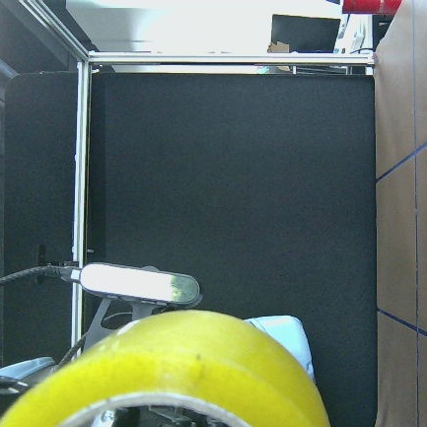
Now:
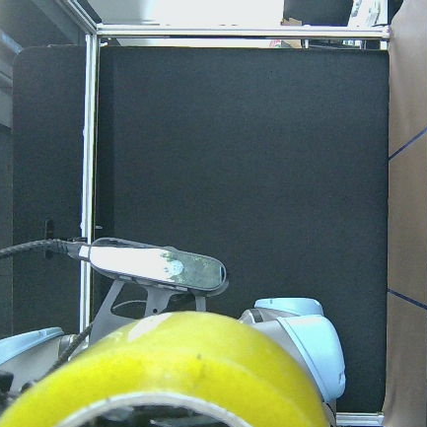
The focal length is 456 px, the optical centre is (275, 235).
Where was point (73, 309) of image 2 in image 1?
[65, 332]
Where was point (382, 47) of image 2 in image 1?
[367, 73]
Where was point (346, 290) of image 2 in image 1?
[337, 310]
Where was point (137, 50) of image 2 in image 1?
[128, 76]
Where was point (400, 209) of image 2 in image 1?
[388, 230]
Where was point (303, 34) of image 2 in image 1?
[290, 60]
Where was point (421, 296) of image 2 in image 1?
[410, 317]
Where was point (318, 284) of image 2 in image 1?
[308, 303]
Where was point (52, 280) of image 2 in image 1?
[44, 304]
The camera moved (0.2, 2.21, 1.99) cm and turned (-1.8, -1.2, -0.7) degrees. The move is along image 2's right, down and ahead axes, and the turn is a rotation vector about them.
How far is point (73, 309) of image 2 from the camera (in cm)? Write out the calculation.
Same point in image 1: (65, 332)
Lens distortion: small
With the camera's turn undone = (65, 332) rotated by (1.8, 1.2, 0.7) degrees = (77, 314)
Shift in y = 314 − 309 = 5 px, too small to triangulate
Depth ≈ 138.2 cm
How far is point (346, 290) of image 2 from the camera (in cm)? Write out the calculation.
Same point in image 1: (337, 310)
Lens distortion: small
With the camera's turn undone = (337, 310) rotated by (1.8, 1.2, 0.7) degrees = (346, 296)
Shift in y = 296 − 290 = 6 px, too small to triangulate
Depth ≈ 138.3 cm
